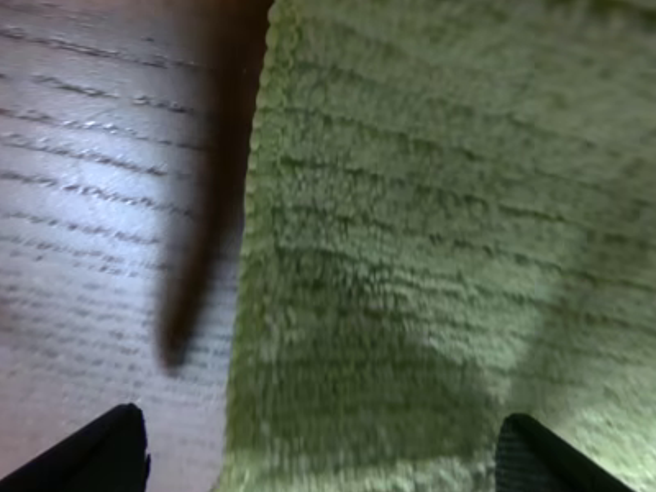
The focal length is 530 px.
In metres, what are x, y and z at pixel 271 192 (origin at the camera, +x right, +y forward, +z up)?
(-0.009, 0.081, 0.008)

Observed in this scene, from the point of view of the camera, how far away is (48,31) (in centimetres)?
7.3

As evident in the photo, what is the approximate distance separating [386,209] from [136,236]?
42mm

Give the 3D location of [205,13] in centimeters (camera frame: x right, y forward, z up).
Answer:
(-1.6, 7.2, 3.1)

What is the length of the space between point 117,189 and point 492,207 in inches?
2.37

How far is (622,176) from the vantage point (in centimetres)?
8.3

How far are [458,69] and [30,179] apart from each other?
0.222 ft

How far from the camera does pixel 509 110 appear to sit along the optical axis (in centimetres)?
7.9

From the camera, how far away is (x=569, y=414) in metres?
0.108

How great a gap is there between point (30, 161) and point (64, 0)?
0.083 feet

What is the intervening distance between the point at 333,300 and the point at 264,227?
0.058 feet

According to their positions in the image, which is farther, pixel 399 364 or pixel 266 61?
pixel 399 364

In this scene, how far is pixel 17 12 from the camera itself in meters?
0.072

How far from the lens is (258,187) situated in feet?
0.263

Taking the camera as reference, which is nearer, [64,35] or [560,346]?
[64,35]

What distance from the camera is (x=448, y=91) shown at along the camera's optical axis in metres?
0.077

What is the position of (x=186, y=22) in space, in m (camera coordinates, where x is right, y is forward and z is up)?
(-0.019, 0.072, 0.030)

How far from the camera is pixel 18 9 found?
7.1 centimetres

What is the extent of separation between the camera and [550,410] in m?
0.107

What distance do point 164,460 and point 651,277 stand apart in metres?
0.105
